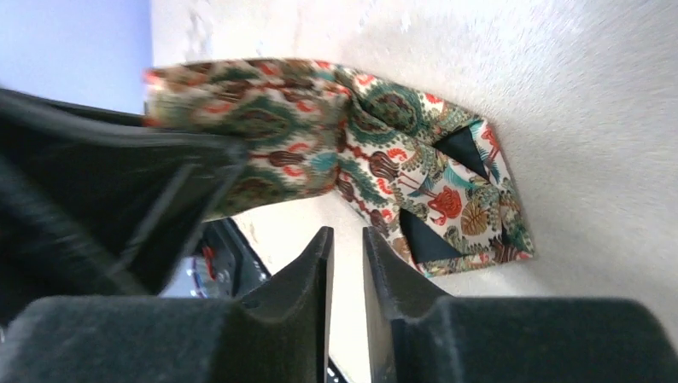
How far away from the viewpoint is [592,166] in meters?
0.118

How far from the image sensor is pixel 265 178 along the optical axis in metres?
0.186

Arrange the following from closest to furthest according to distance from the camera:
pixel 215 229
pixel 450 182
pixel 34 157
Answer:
pixel 34 157 → pixel 450 182 → pixel 215 229

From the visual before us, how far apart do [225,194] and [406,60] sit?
10.5cm

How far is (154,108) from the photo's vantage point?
14.1 cm

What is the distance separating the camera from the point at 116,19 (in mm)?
518

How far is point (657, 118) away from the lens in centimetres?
10.3

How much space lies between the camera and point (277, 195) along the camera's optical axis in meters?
0.195

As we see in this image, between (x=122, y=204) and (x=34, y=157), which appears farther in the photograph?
(x=122, y=204)

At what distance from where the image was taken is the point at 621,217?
11.3cm

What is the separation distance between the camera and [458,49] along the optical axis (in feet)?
0.495

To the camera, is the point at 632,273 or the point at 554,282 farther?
the point at 554,282

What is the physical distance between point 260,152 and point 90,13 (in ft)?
1.598

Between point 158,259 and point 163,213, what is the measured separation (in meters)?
0.017

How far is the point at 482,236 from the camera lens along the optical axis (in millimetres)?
146

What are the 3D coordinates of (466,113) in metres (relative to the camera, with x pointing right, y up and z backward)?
(0.052, 0.032, -0.150)

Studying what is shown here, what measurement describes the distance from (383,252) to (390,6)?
126 millimetres

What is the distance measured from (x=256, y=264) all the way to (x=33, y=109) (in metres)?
0.280

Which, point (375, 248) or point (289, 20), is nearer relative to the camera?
point (375, 248)

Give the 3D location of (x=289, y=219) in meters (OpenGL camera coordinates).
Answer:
(-0.038, -0.022, -0.290)

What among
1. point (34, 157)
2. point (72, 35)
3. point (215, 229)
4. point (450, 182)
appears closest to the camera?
point (34, 157)

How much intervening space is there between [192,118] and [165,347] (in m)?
0.129

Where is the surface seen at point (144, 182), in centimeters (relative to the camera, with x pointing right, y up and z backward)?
(-6.7, 0.3, -12.9)
